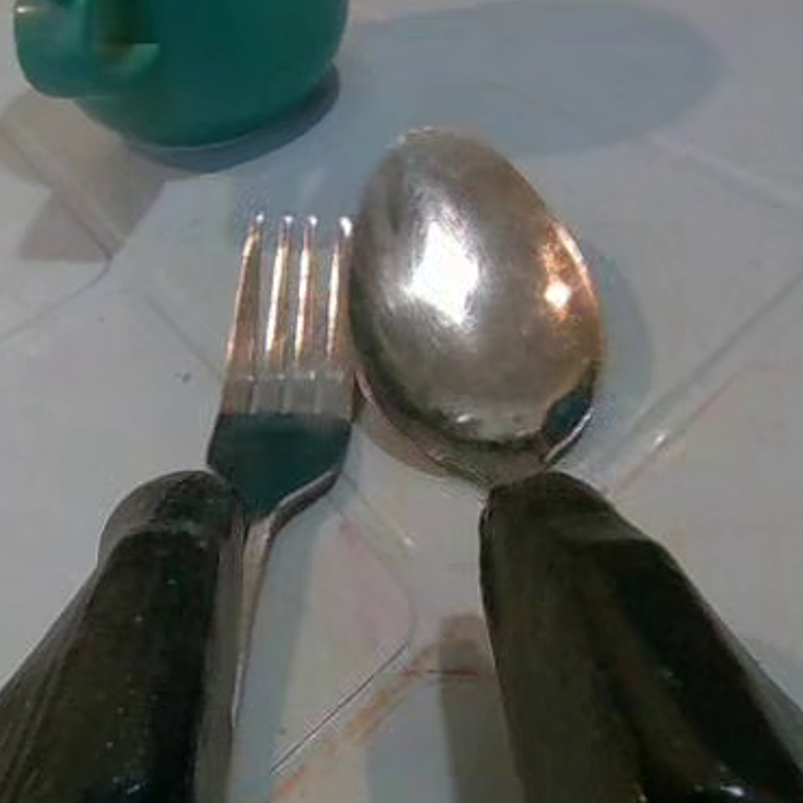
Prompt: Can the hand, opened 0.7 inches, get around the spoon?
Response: No

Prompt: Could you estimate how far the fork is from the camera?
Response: 5.7 inches

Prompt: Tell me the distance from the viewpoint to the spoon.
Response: 5.0 inches

